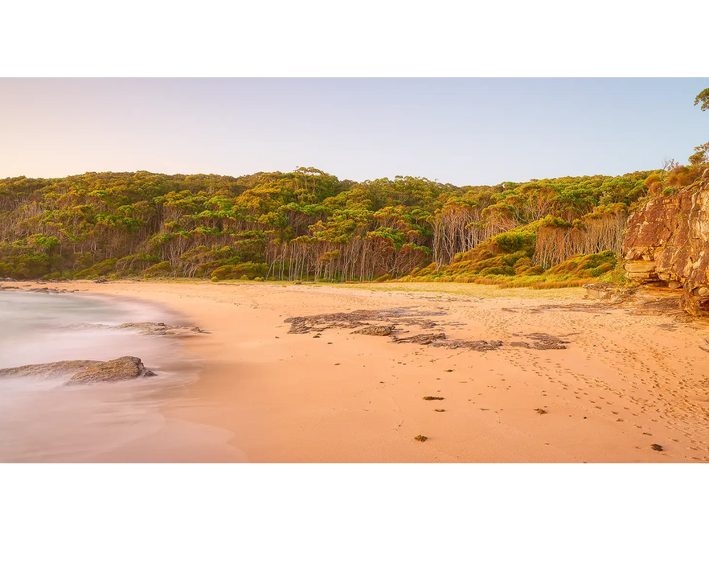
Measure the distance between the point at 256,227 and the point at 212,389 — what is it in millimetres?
43400

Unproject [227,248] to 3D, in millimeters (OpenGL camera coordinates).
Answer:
(-13157, 3683, -45722)

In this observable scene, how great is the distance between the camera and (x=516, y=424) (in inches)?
184

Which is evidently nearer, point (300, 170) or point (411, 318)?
point (411, 318)

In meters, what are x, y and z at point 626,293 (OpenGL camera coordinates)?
(9.80, -0.34, -14.67)

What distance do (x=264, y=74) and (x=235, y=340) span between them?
783cm

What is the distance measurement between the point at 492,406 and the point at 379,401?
4.65 ft

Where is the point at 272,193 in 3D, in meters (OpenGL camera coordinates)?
(-9.82, 11.04, -52.52)

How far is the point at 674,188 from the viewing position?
1411 cm

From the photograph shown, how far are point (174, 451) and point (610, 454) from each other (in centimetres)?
419

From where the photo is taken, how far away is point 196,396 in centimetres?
605

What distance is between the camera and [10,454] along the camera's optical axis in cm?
453

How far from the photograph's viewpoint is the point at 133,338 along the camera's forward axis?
11.4 metres

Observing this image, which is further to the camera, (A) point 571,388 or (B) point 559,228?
(B) point 559,228

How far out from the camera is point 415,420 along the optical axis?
486 centimetres

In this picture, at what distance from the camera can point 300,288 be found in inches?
1124

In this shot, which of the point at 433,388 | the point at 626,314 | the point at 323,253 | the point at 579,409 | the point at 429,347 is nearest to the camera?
the point at 579,409

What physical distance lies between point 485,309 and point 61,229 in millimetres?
52100

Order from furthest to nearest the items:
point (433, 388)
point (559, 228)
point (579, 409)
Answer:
point (559, 228), point (433, 388), point (579, 409)

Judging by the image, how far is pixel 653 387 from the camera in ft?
19.0

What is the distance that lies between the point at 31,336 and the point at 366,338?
983cm

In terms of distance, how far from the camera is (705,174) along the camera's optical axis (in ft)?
34.1
